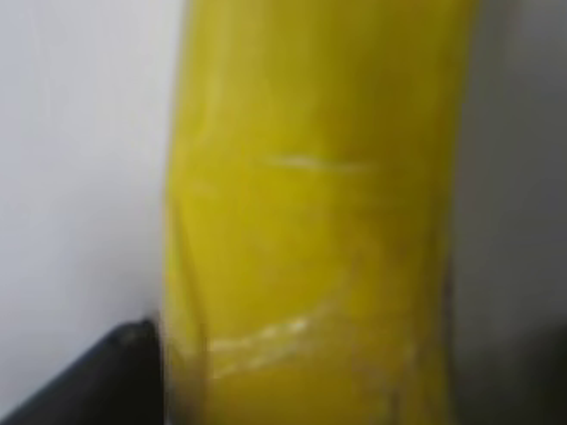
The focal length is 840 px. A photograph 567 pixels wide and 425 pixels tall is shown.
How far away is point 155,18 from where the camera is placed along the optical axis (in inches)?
4.52

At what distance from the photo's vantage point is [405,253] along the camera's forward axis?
0.330 feet

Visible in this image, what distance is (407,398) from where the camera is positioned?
4.04 inches

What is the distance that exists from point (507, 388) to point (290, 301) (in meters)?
0.040

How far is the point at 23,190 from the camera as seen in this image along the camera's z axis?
0.410ft

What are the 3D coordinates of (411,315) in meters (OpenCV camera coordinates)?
(0.015, 0.012, 0.102)

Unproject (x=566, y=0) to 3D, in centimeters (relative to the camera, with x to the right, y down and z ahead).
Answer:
(3.6, -2.7, 10.5)

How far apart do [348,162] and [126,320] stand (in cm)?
4.9

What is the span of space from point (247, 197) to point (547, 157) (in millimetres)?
41

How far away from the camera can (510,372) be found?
0.395 feet

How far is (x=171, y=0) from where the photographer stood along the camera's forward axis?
114 mm

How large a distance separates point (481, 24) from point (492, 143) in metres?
0.016

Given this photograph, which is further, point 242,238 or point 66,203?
point 66,203

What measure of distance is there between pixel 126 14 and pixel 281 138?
0.107 feet

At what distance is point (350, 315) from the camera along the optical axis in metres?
0.101

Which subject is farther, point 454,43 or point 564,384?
point 564,384

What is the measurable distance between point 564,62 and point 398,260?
1.37 inches

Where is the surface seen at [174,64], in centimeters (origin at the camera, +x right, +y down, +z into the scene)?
(-1.5, -2.0, 11.6)

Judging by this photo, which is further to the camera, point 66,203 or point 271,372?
point 66,203

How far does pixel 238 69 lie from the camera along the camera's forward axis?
3.88 inches

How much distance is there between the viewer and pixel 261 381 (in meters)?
0.104
